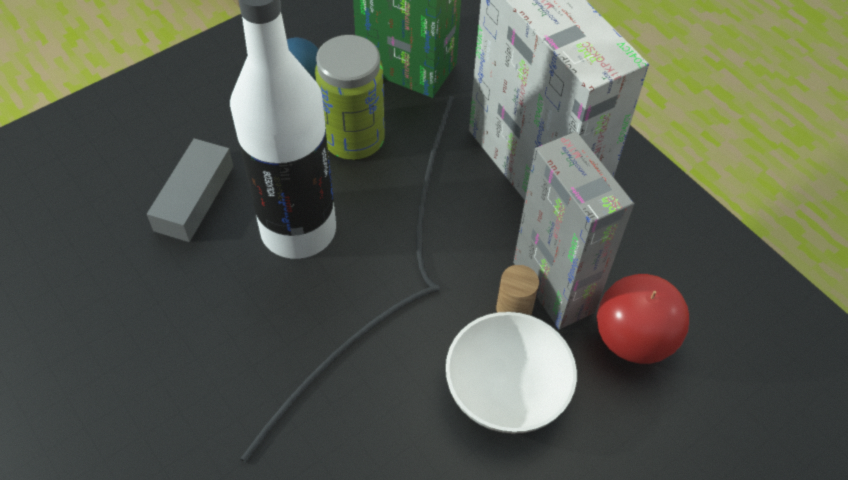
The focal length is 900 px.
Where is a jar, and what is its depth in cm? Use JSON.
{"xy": [351, 95], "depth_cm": 86.8}
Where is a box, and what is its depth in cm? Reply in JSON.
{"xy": [571, 227], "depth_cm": 73.6}
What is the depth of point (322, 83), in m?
0.873
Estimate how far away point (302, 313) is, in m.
0.852
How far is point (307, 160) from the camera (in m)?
0.772
